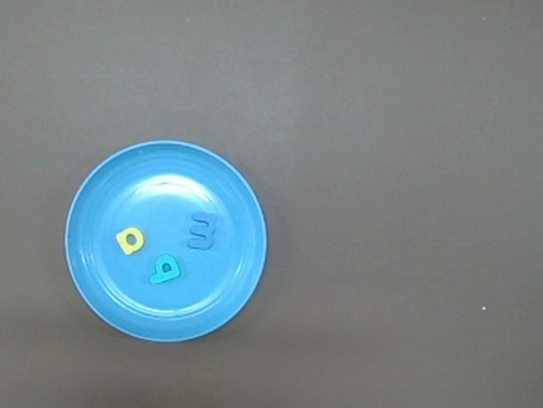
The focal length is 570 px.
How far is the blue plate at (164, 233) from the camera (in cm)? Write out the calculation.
Real size ≈ 19.7 cm
Opposite edges: (65, 241), (265, 241)
Size in the image = 265 − 65 = 200 px
Distance = focal length × real size / size in the image = 570 × 19.7 / 200 = 56.1 cm
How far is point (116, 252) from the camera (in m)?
0.578
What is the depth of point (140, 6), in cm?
54.7
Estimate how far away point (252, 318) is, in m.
0.597
